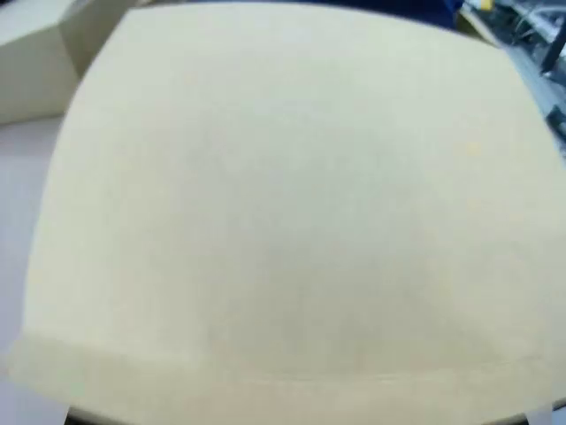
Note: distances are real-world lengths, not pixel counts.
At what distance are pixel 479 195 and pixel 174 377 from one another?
0.458 feet

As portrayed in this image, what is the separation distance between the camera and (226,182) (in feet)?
0.38

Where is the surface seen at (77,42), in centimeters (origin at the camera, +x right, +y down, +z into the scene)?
(-14.8, -12.6, 17.2)

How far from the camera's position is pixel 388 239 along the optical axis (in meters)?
0.11

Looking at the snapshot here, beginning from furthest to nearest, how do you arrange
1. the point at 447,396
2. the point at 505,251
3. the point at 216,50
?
the point at 216,50, the point at 505,251, the point at 447,396

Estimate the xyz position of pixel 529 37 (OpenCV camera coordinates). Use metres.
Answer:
(0.762, -0.555, 0.658)

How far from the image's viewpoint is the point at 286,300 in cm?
10.6

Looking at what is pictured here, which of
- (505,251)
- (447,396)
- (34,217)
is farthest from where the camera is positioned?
(34,217)

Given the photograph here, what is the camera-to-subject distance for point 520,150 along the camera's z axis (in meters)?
0.13

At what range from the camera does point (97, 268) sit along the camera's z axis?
0.339 ft

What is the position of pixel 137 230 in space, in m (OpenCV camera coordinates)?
(-0.053, 0.005, 0.108)

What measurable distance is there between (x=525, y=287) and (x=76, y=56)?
302 millimetres

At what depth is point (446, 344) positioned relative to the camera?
0.10m

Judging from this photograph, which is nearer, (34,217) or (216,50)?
(216,50)

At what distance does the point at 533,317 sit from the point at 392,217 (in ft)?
0.27

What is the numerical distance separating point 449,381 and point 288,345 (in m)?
0.06

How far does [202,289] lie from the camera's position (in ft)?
0.34

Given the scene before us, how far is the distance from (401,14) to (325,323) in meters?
0.21

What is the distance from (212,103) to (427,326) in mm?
123

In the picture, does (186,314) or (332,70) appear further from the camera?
(332,70)

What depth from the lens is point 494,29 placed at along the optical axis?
64.9 centimetres

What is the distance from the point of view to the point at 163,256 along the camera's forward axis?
4.20 inches

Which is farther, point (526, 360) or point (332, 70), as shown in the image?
point (332, 70)
